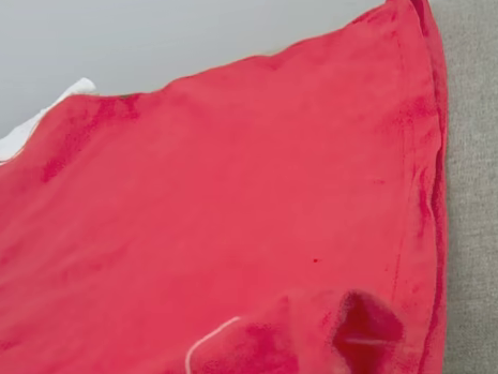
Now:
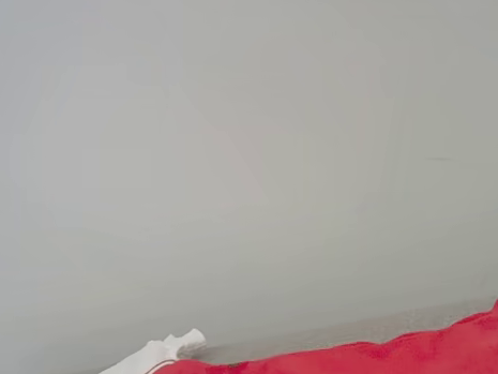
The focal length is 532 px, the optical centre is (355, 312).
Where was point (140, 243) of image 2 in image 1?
[17, 7]
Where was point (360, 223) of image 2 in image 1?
out of view
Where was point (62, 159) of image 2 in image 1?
out of view
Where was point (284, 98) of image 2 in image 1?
out of view
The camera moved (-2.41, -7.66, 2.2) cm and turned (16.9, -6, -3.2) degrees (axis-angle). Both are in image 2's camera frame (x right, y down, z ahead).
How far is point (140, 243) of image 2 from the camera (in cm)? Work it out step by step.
Same point in image 1: (17, 7)
Lens distortion: too large to triangulate
Estimated depth ~ 60.4 cm
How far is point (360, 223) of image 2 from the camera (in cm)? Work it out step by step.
Same point in image 1: out of view, so can't triangulate
Estimated depth ~ 53.4 cm
